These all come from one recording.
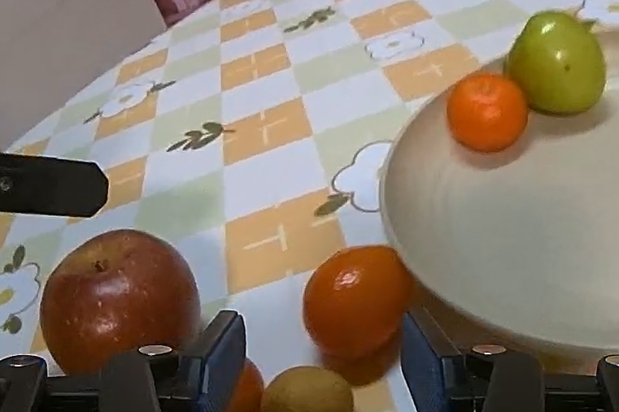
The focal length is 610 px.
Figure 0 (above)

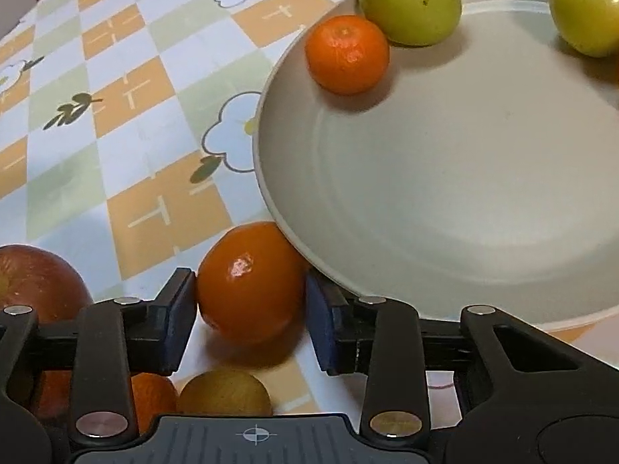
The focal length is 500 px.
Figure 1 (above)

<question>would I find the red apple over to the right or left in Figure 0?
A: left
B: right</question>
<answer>A</answer>
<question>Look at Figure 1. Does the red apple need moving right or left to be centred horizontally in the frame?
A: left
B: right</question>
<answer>B</answer>
